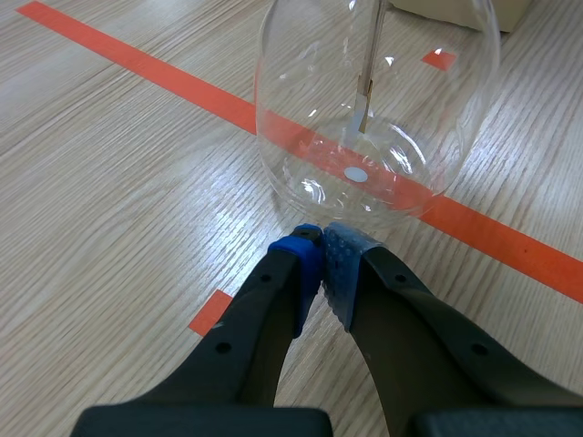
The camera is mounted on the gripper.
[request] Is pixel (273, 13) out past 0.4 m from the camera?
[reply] No.
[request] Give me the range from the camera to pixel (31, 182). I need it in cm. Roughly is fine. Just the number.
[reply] 20
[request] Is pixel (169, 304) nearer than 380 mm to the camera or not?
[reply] Yes.
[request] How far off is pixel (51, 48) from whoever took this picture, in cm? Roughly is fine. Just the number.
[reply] 27
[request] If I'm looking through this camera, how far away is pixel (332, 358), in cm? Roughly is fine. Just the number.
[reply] 14
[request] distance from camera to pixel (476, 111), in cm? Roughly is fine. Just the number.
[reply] 21
